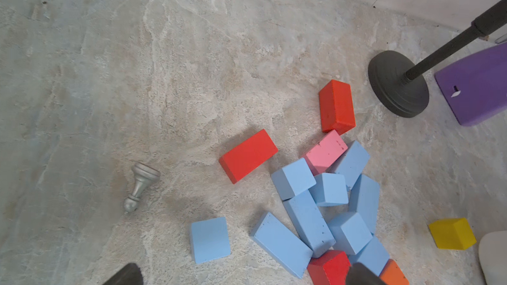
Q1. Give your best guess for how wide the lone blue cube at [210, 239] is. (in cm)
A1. 3.0 centimetres

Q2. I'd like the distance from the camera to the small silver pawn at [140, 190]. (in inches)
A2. 7.3 inches

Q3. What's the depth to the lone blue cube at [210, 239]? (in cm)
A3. 17.1 centimetres

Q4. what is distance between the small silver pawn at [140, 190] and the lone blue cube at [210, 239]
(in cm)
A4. 7.2 centimetres

